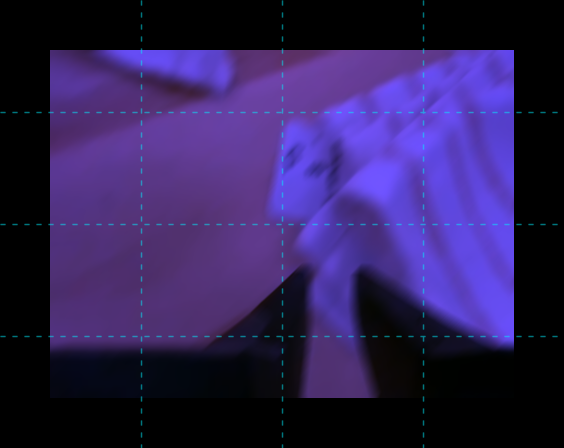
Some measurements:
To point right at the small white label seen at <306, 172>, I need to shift 0.9cm to the left and 2.9cm up.
